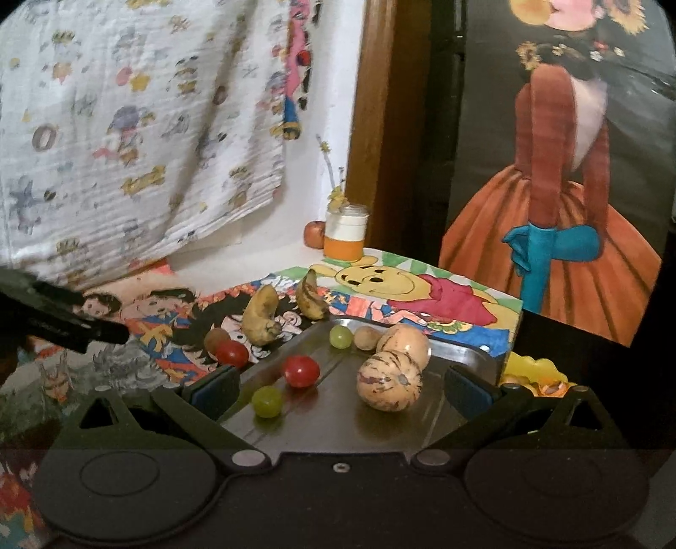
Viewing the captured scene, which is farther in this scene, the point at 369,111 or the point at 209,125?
the point at 369,111

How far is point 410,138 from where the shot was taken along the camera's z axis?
70.0cm

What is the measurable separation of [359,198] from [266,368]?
486 millimetres

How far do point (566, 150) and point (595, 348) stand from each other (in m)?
0.499

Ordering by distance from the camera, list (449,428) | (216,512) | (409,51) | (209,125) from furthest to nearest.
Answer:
(409,51) → (209,125) → (449,428) → (216,512)

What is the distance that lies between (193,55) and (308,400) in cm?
48.6

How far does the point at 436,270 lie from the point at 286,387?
1.380 ft

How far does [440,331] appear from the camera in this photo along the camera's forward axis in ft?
1.171

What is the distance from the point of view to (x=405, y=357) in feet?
0.814

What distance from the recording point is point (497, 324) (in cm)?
42.3

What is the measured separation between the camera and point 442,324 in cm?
36.7

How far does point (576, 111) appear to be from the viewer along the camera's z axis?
492mm

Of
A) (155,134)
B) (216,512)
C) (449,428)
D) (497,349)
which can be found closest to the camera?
(216,512)

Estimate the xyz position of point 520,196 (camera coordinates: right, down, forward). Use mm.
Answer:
(431, -229, 650)

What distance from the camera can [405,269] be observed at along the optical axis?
590 millimetres

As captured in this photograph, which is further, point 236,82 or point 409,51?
point 409,51

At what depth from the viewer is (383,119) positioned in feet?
1.932

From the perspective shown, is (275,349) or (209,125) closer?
(275,349)

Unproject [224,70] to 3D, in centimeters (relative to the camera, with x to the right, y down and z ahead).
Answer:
(-19.0, -36.1, 39.9)

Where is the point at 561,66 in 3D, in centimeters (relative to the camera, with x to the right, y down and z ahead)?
(53.0, -54.0, 47.0)

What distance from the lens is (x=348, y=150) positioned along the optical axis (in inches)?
25.81

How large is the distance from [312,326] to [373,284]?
0.197 m

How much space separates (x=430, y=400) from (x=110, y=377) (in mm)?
298
